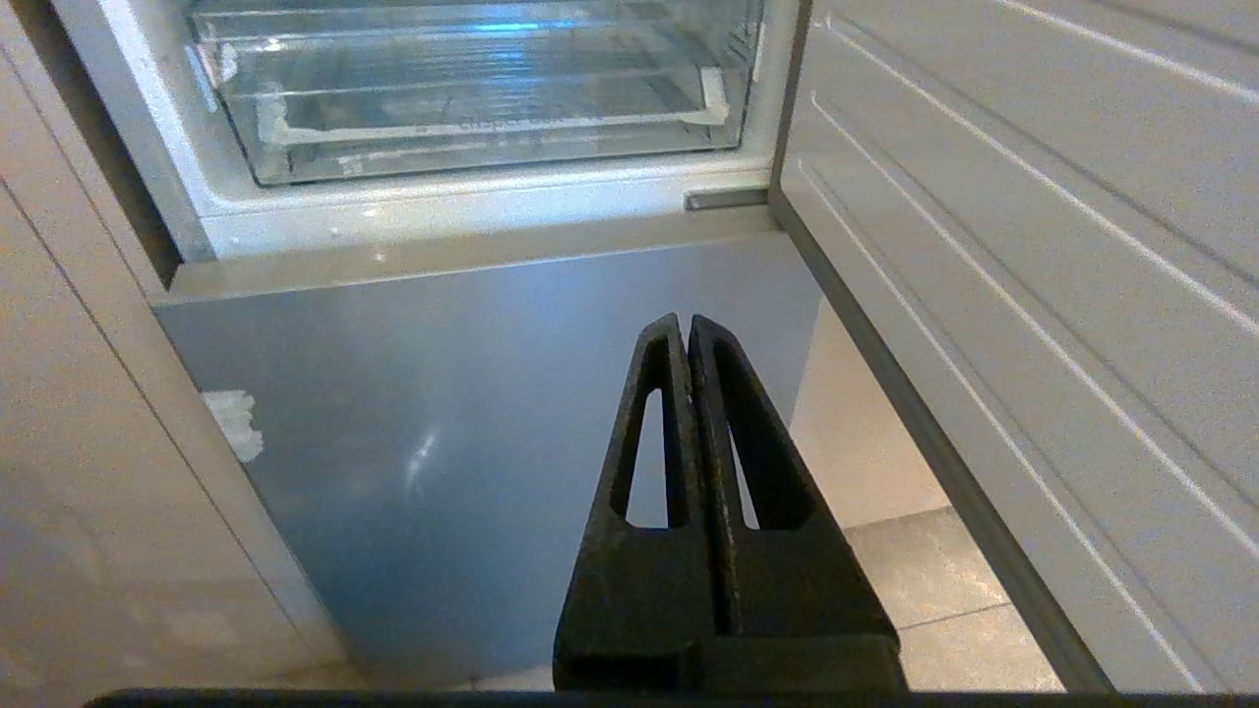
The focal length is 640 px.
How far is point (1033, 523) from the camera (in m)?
0.273
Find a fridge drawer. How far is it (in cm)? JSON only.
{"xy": [472, 97], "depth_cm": 53.6}
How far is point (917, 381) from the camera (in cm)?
35.6
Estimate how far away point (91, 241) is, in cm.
51.8
